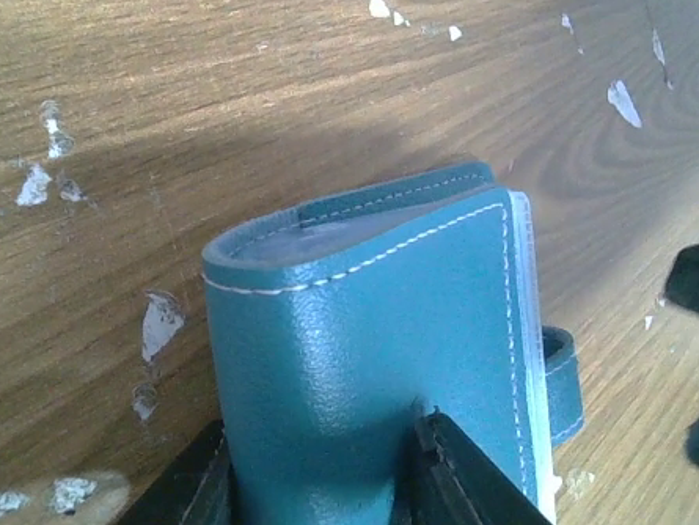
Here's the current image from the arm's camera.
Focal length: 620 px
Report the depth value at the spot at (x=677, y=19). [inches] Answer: It's about 8.5 inches away.
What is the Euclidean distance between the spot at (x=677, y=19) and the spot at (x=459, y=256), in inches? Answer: My estimate is 6.9 inches.
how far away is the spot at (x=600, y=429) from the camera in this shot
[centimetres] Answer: That's 18.0 centimetres.
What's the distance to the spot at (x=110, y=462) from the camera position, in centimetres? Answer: 8.6 centimetres.
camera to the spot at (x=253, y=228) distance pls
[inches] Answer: Somewhere near 3.7 inches.
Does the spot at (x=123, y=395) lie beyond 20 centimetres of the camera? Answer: Nope
